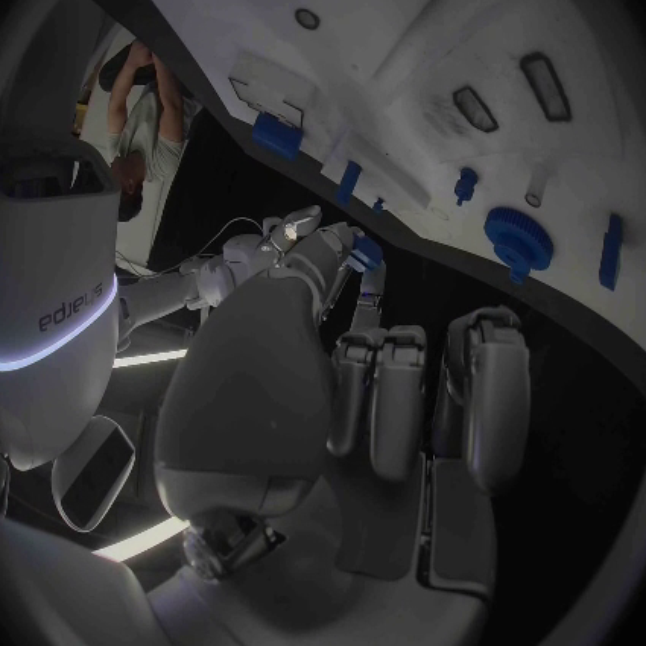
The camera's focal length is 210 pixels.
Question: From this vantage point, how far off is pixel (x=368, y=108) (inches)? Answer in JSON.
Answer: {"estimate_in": 4.5}

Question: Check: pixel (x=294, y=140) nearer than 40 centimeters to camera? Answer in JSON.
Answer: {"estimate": true}

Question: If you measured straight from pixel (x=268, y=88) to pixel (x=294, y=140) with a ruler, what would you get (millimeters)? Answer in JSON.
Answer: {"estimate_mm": 96}

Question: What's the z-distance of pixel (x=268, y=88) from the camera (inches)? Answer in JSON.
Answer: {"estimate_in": 4.4}

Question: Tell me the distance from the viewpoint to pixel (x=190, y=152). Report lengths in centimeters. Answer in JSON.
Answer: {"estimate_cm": 85.7}

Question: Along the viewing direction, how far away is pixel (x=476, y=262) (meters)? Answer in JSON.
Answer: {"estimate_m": 0.269}

